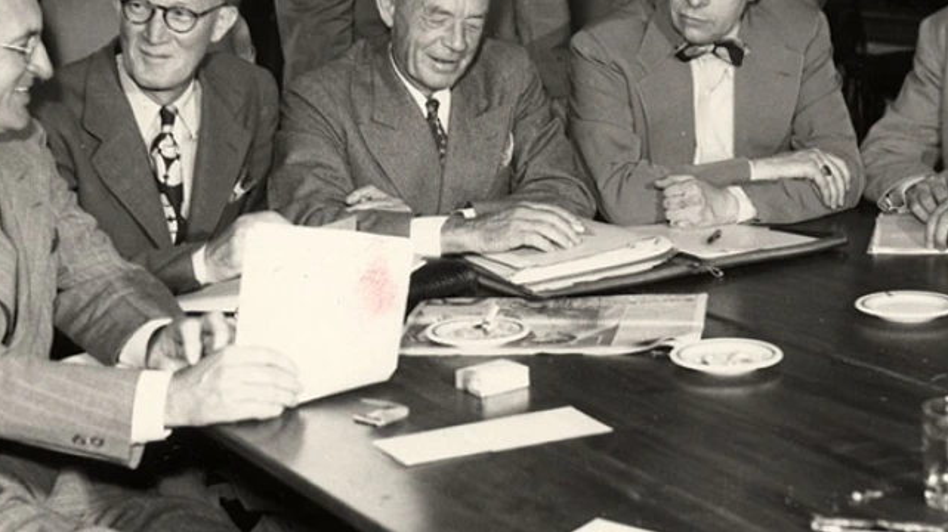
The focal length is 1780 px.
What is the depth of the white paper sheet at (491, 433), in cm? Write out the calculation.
Edges: (384, 454), (595, 418)
True size ≈ 25.9 cm
Apparent size = √((595 − 384)² + (454 − 418)²) = 214 px
Depth = focal length × true size ÷ apparent size = 1780 × 25.9 ÷ 214 = 215.4 cm
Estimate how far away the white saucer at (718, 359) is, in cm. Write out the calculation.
Edges: (667, 355), (784, 355)
True size ≈ 15.7 cm
Apparent size = 784 − 667 = 117 px
Depth = focal length × true size ÷ apparent size = 1780 × 15.7 ÷ 117 = 238.9 cm
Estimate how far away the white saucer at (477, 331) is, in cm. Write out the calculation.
Edges: (424, 333), (530, 332)
True size ≈ 15.2 cm
Apparent size = √((530 − 424)² + (333 − 332)²) = 106 px
Depth = focal length × true size ÷ apparent size = 1780 × 15.2 ÷ 106 = 255.2 cm
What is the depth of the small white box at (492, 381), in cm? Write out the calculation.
Edges: (455, 387), (530, 370)
True size ≈ 10.0 cm
Apparent size = √((530 − 455)² + (387 − 370)²) = 77 px
Depth = focal length × true size ÷ apparent size = 1780 × 10.0 ÷ 77 = 231.2 cm
